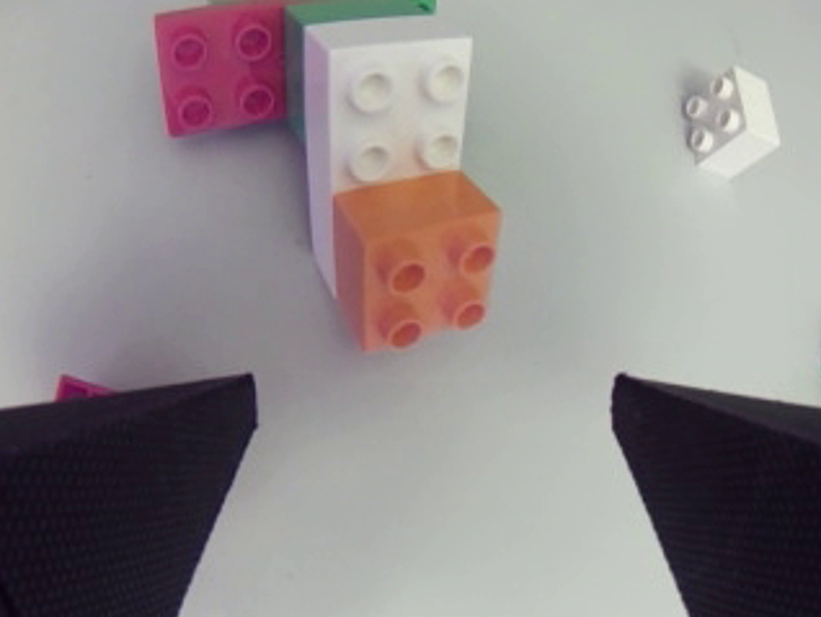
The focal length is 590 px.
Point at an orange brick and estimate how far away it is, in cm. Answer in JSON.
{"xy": [416, 225], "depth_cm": 11.5}
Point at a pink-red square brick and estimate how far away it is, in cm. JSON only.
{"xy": [220, 60], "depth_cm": 12.9}
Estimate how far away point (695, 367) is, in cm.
18.3
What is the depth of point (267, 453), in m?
0.13
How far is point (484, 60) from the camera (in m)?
0.20
